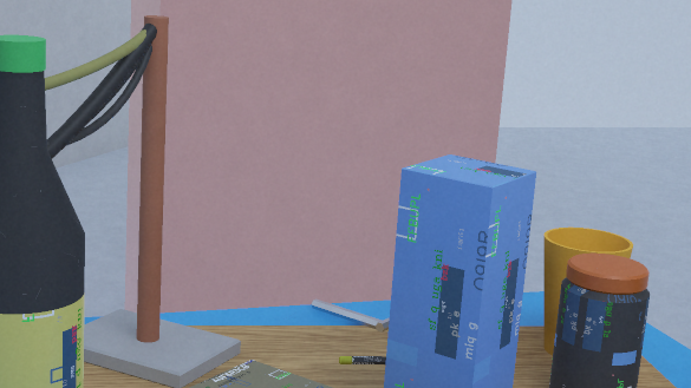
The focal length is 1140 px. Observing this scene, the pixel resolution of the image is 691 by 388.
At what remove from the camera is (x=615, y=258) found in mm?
935

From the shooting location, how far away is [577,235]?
106.5 centimetres

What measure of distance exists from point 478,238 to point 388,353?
12.2cm

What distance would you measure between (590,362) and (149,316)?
36.4 centimetres

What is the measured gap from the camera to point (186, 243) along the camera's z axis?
7.985 ft

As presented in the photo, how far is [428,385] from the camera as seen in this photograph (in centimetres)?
83.5

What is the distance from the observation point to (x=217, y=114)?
7.826 feet

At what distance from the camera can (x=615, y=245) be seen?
1050 millimetres

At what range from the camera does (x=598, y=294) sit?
894mm

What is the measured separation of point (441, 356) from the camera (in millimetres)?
825

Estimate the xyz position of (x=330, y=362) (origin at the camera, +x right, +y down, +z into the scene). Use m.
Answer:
(-0.013, 0.146, 0.990)

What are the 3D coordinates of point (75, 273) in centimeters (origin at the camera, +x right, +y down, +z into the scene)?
(-15.7, 4.6, 66.6)
